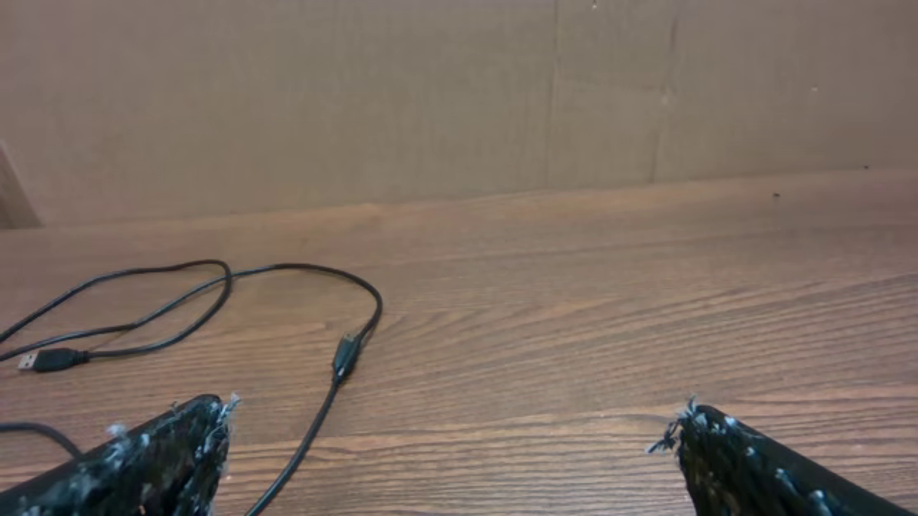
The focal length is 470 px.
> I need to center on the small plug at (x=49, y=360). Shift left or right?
Relative to the end effector, the small plug at (x=49, y=360) falls on the left.
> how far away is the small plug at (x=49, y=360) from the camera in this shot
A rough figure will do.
The small plug at (x=49, y=360) is at a depth of 36 centimetres.
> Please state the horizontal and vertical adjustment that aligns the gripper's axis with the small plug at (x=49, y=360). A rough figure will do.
Aligning the claw with the small plug at (x=49, y=360) in the end effector's frame takes 32 centimetres to the left and 16 centimetres down.
